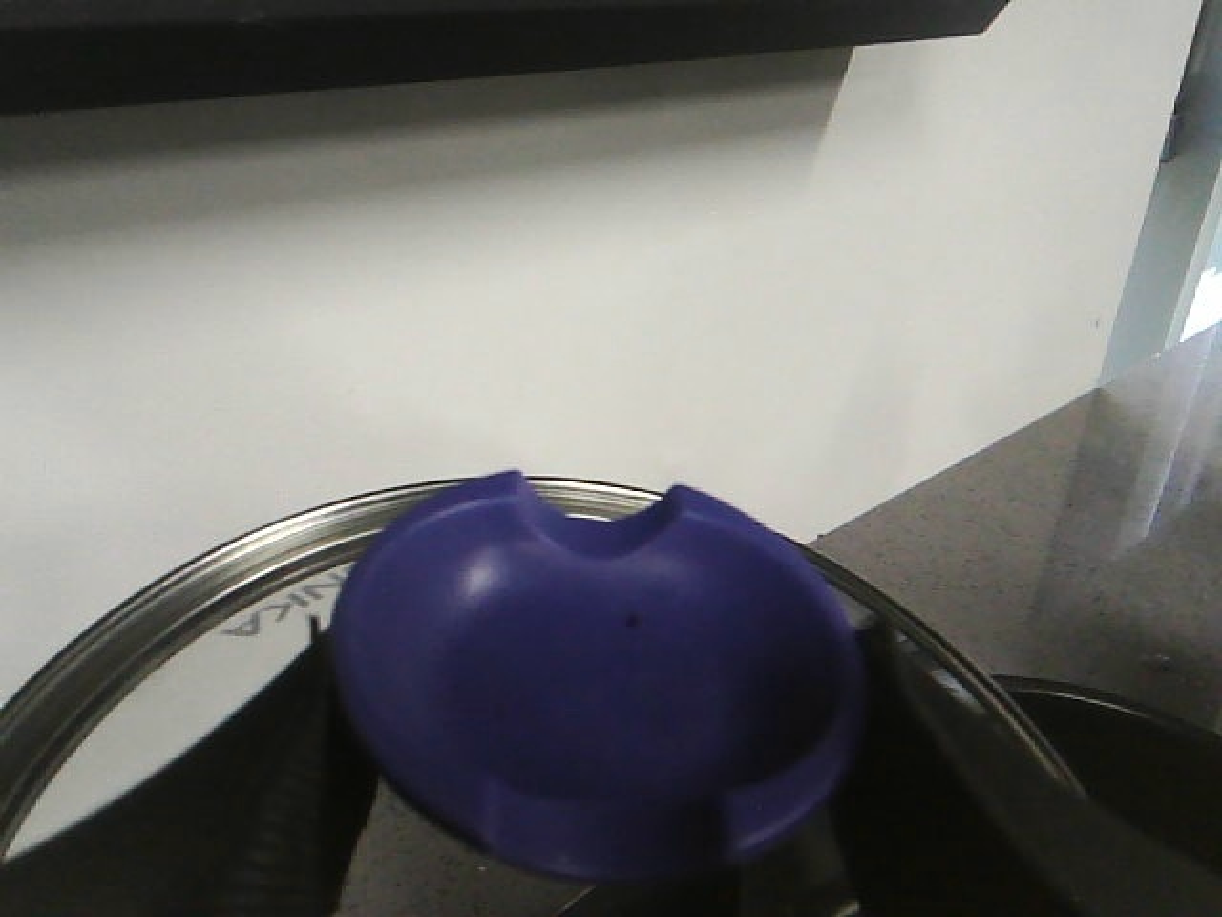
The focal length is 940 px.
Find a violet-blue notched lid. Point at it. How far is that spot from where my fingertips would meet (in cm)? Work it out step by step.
Where the fingertips would meet: pixel (608, 688), depth: about 11.6 cm
Violet-blue notched lid: pixel (621, 698), depth: about 11.2 cm
Ahead = object depth - fingertip depth = 11.2 - 11.6 = -0.4 cm
Right of the fingertips: about 0.2 cm
Down from the fingertips: about 0.0 cm
Distance = sqrt(ahead^2 + right^2 + down^2) = sqrt((-0.4)^2 + 0.2^2 + 0.0^2) = 0.4 cm
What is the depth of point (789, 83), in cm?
42.1
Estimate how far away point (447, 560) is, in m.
0.118
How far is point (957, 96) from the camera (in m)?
0.506
